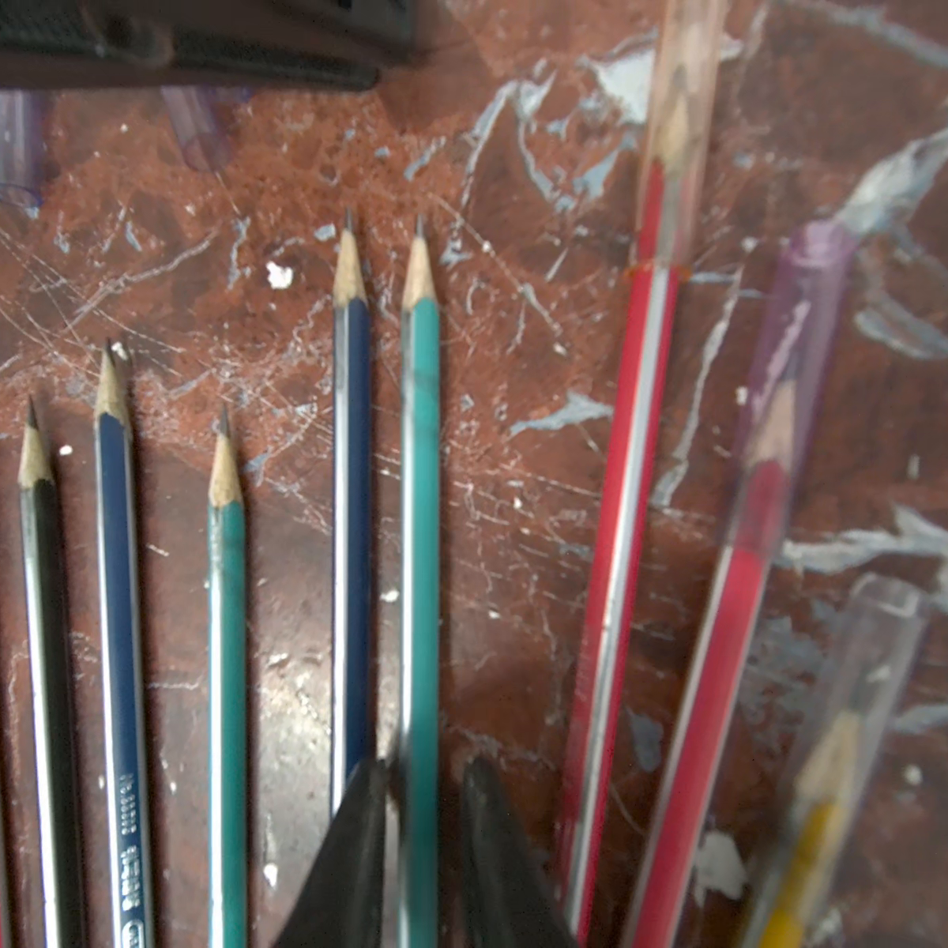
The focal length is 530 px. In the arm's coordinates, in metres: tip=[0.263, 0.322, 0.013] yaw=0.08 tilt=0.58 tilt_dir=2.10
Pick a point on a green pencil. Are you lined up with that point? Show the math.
Green pencil: at (422, 534)
Going straight down, the gripper lands at: (423, 782)
Offset right in the picture ~ -0.001 m
Offset up in the picture ~ 0.041 m
Picture right, in the arm's axes = (cos(yaw), sin(yaw)) = (cos(0.08), sin(0.08)) = (0.997, 0.080)
Picture up, in the arm's axes = (-sin(yaw), cos(yaw)) = (-0.080, 0.997)
Move = offset right * picture right + offset up * picture up = -0.001 * (0.997, 0.080) + 0.041 * (-0.080, 0.997) = (-0.004, 0.041) m
New position = tip + move = (0.263, 0.322) + (-0.004, 0.041) = (0.259, 0.363) m
Distance to move = sqrt((-0.004)**2 + 0.041**2) = 0.041 m
Lined up (within 0.02 m)? 0.041 >= 0.02, so no
